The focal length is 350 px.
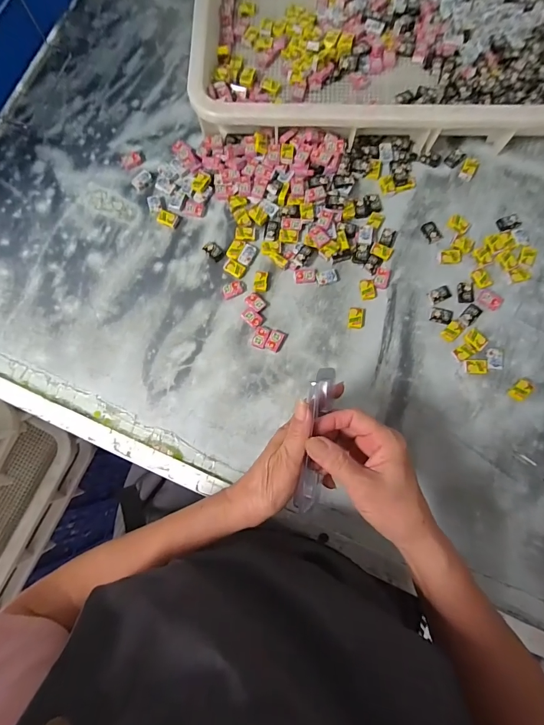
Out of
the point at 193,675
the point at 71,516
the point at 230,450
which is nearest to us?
the point at 193,675

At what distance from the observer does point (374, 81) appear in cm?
50.1

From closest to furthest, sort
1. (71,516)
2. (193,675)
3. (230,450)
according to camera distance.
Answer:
(193,675) < (230,450) < (71,516)

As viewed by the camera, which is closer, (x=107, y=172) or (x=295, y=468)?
(x=295, y=468)

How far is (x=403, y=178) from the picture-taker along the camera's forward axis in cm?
47.9

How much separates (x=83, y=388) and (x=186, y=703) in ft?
1.208

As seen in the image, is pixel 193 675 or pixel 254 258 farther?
pixel 254 258

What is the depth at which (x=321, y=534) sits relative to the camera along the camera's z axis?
406 mm

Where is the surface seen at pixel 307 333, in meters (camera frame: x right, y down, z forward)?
(0.046, -0.037, 0.456)

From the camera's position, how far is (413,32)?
1.654ft

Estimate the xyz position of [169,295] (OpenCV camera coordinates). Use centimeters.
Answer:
(-13.8, -9.0, 47.3)

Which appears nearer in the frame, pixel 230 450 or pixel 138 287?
pixel 230 450

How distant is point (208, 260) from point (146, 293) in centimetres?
9.6

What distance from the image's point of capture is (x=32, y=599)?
294 mm

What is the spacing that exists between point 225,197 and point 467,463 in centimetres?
46.8

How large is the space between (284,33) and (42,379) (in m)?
0.592

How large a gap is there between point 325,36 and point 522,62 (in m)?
0.275

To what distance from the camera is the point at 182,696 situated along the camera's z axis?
0.601 ft

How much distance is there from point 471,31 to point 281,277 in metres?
0.444

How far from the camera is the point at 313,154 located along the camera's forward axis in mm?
480

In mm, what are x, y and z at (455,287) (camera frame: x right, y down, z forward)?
(239, -98, 459)

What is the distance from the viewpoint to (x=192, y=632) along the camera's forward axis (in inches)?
8.54

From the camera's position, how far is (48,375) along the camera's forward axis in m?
0.461
